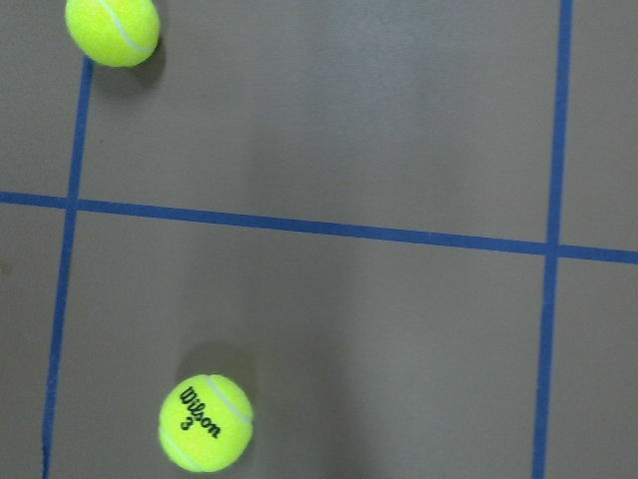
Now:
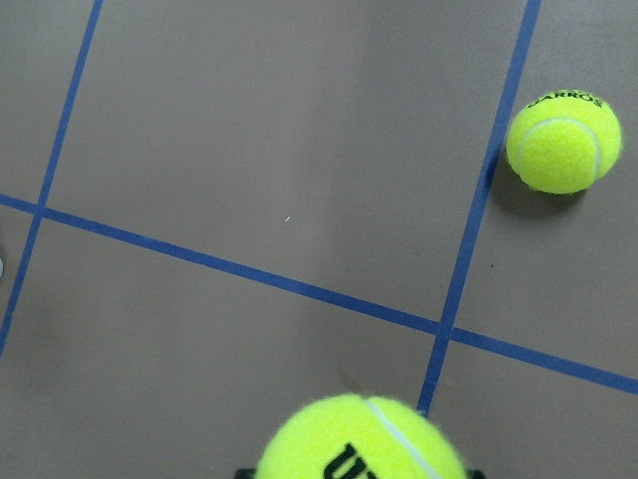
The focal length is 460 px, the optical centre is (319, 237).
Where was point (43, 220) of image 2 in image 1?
out of view
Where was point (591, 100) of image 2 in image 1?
out of view
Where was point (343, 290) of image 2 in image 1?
out of view
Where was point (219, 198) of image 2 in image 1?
out of view
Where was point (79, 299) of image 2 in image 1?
out of view
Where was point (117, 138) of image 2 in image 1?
out of view
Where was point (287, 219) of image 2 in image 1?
out of view
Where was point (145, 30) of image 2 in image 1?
out of view
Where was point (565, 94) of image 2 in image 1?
out of view
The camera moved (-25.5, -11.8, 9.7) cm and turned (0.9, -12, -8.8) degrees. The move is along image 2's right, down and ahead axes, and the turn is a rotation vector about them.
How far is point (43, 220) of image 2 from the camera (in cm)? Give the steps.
In image 1: out of view, so can't triangulate
Depth: about 44.9 cm
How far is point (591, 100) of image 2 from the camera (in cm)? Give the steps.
In image 1: out of view, so can't triangulate
Depth: about 29.0 cm
